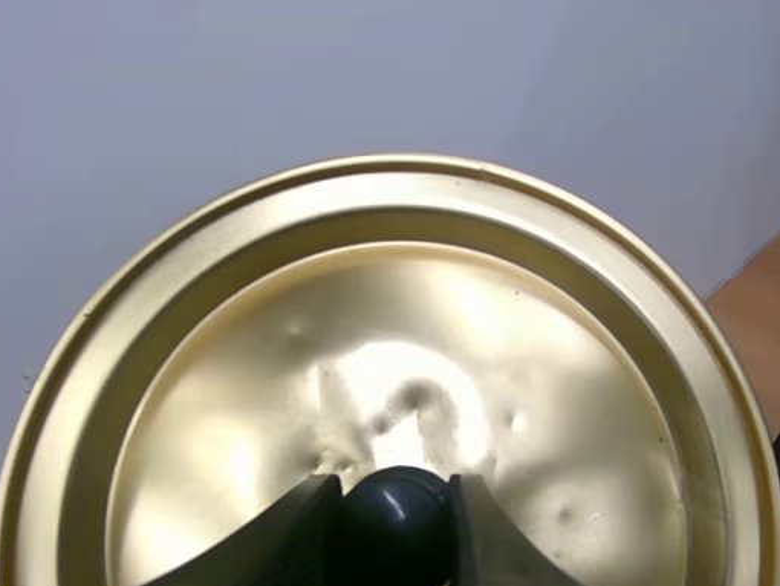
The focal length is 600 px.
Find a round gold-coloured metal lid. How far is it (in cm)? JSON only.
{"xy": [355, 317], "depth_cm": 14.5}
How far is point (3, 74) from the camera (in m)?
0.237
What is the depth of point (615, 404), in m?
0.143
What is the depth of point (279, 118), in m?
0.309
